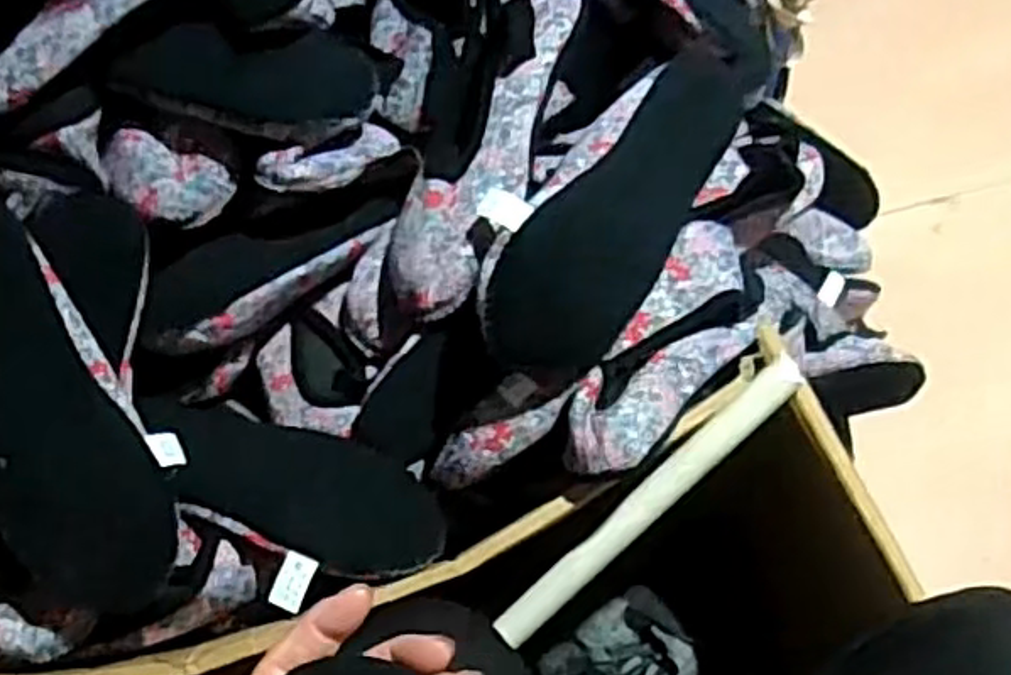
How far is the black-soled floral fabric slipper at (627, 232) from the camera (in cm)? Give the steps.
Edges: (725, 64), (505, 369)
Actual size across the view: about 24.6 cm
Size in pixels = sqrt((725 - 505)^2 + (369 - 64)^2) = 376 px
Focal length: about 1000 px
Depth = focal length * actual size / size in pixels = 1000 * 24.6 / 376 = 65.4 cm
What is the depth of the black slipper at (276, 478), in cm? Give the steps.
Edges: (141, 412), (442, 551)
Actual size across the view: about 26.3 cm
Size in pixels = sqrt((442 - 141)^2 + (551 - 412)^2) = 332 px
Depth = focal length * actual size / size in pixels = 1000 * 26.3 / 332 = 79.2 cm
